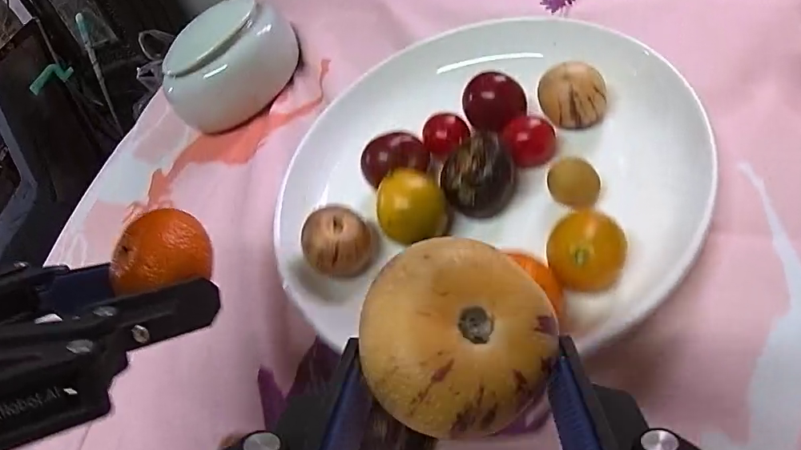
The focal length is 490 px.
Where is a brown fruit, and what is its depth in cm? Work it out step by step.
Position in the image: (458, 337)
Endpoints: (382, 268), (524, 409)
Apparent size = √((524 − 382)² + (409 − 268)²) = 200 px
Physical size ≈ 4.6 cm
Distance = focal length × physical size ÷ apparent size = 490 × 4.6 ÷ 200 = 11.3 cm
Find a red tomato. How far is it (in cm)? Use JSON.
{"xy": [529, 138], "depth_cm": 27.2}
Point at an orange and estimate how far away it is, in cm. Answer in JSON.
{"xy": [164, 247], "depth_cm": 15.3}
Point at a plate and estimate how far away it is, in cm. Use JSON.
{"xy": [654, 156], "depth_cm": 26.4}
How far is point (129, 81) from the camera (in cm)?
124.1
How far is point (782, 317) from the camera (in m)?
0.198
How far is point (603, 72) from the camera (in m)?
0.301
